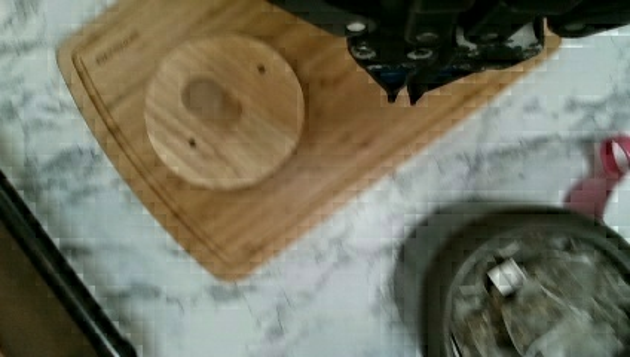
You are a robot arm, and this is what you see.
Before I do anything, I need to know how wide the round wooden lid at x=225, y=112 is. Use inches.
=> 5.5 inches
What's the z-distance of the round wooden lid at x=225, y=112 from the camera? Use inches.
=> 14.5 inches
